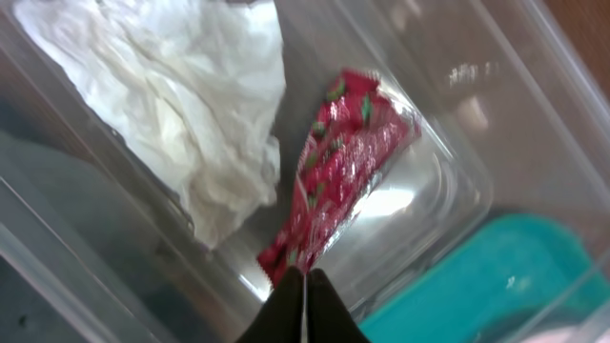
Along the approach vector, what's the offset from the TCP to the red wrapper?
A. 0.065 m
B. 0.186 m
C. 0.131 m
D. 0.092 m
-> D
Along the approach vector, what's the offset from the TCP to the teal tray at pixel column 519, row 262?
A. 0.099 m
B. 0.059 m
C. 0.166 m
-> A
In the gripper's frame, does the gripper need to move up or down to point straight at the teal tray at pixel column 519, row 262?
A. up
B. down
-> B
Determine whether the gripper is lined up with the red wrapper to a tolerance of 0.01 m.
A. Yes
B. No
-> B
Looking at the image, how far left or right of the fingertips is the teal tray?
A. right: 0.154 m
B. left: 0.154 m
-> A
